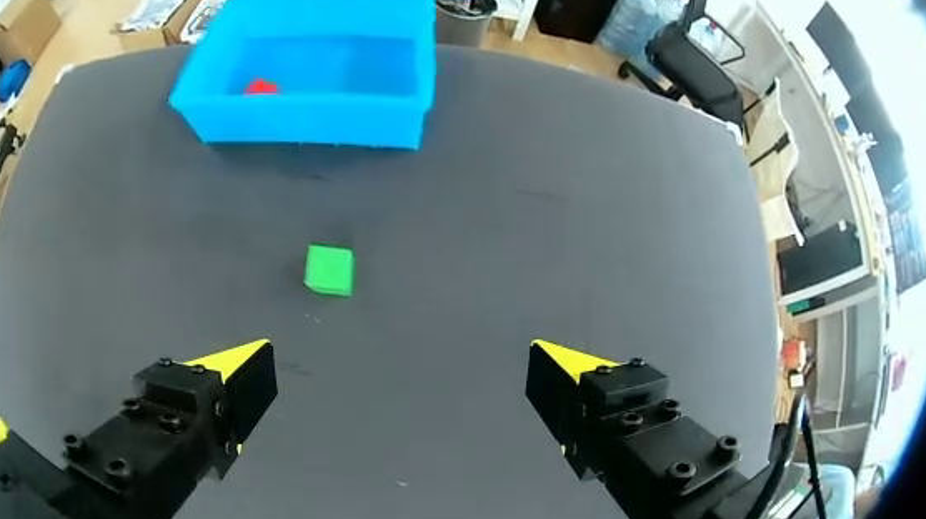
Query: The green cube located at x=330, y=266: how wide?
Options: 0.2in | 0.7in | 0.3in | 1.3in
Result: 1.3in
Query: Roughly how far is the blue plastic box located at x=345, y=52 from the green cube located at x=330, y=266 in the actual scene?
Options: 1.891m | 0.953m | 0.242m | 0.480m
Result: 0.242m
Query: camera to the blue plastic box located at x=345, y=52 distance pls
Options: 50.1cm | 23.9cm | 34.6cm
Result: 34.6cm
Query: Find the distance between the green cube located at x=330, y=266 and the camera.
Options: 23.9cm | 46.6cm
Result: 23.9cm
